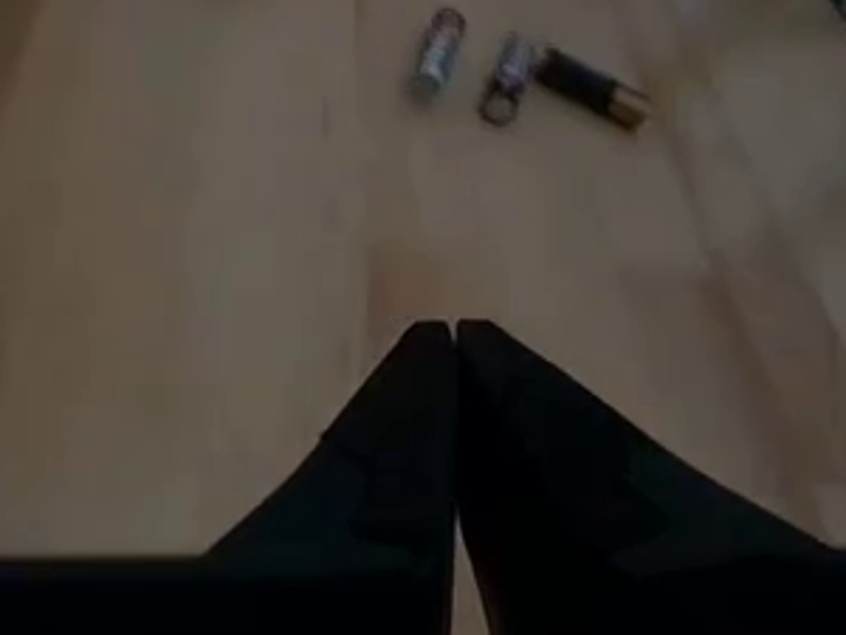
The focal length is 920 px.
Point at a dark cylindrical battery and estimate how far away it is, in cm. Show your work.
Pixel: (571, 77)
Edges: (539, 62), (646, 118)
Apparent size = sqrt((646 - 539)^2 + (118 - 62)^2) = 121 px
Real size: about 5.0 cm
Distance from the camera = focal length * real size / apparent size = 920 * 5.0 / 121 = 38.0 cm
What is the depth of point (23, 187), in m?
0.24
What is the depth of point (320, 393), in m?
0.23
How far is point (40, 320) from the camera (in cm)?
21.7
